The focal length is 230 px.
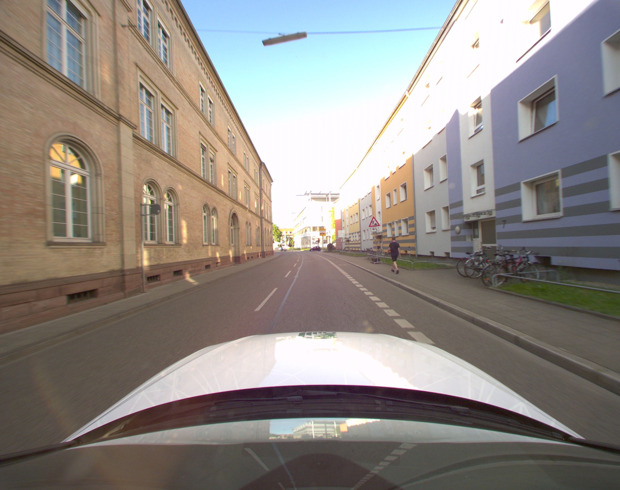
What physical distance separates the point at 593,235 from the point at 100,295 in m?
13.5

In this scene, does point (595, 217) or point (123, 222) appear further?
point (123, 222)

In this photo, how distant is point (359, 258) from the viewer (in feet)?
76.5

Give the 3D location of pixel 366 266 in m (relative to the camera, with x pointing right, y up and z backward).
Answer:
(3.34, -1.46, -14.93)

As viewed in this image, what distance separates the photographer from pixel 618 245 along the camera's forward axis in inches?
217

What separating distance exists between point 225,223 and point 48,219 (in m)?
13.4

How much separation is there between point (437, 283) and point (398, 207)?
13078 mm

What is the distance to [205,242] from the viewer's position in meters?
15.4

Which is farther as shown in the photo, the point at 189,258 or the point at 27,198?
the point at 189,258

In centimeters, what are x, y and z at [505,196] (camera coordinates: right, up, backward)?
(718, 175, -870)

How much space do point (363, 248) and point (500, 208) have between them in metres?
22.8

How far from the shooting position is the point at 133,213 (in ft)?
26.7

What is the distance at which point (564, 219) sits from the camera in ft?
21.9

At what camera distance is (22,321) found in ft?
15.9

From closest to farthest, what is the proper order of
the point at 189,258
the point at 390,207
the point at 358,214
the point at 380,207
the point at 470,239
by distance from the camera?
1. the point at 470,239
2. the point at 189,258
3. the point at 390,207
4. the point at 380,207
5. the point at 358,214

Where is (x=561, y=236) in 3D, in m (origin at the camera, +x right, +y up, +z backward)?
(7.23, 0.19, -6.78)

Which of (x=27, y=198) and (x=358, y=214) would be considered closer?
(x=27, y=198)

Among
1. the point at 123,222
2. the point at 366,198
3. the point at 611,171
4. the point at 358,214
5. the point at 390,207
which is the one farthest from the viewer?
the point at 358,214

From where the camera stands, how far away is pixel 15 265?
4834 mm

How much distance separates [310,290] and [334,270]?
20.0ft

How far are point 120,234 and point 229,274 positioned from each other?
22.2 ft

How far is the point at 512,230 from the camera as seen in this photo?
8.45 meters

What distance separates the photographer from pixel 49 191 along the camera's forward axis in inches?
219
